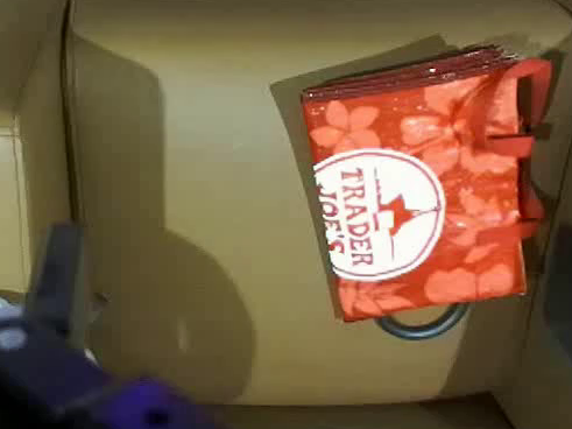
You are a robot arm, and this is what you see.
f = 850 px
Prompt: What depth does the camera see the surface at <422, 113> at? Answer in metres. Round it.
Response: Around 0.87 m

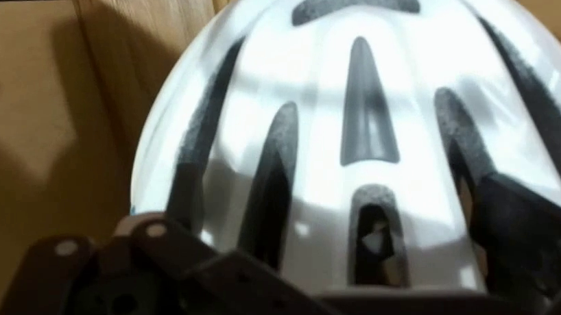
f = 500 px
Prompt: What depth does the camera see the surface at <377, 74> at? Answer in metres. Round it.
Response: Around 0.15 m

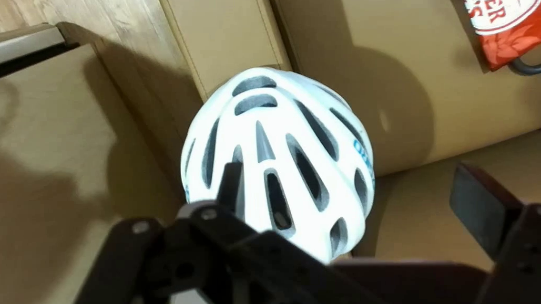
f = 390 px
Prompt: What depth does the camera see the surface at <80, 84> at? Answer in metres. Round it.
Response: Around 0.99 m

